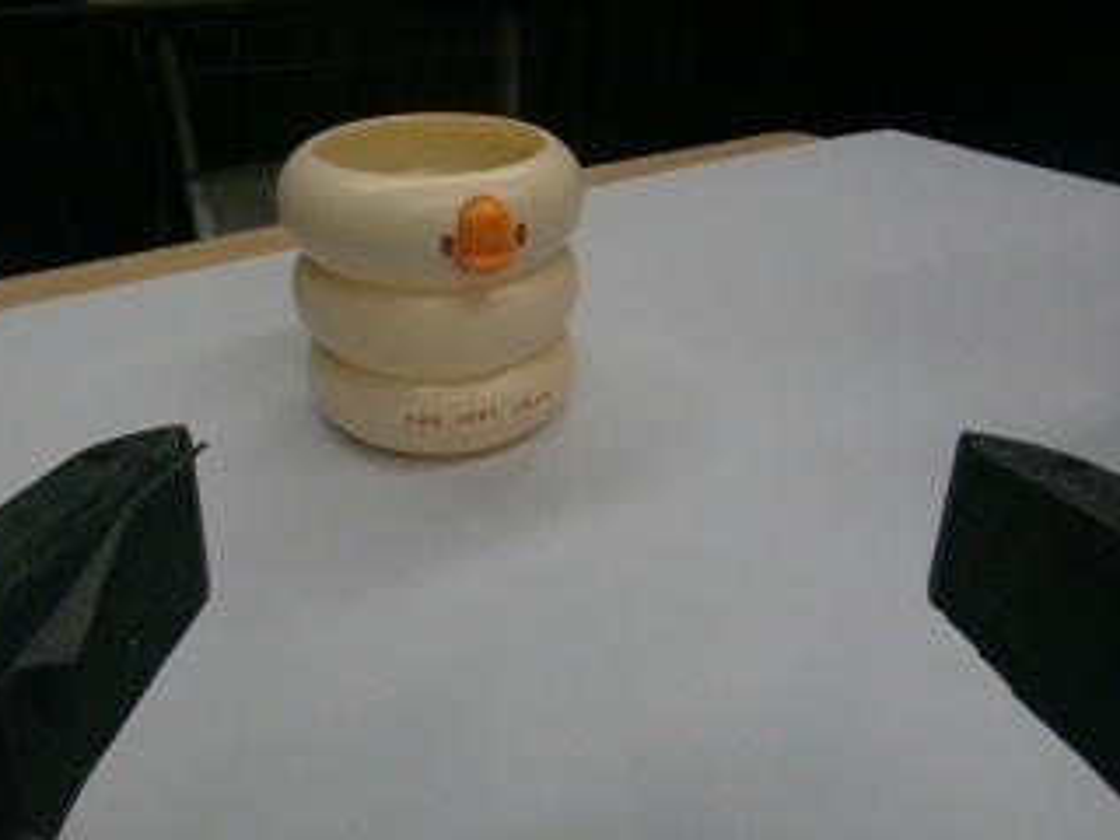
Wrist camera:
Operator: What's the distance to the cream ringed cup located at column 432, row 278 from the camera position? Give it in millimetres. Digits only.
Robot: 226
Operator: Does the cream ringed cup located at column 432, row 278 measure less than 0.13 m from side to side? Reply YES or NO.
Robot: YES
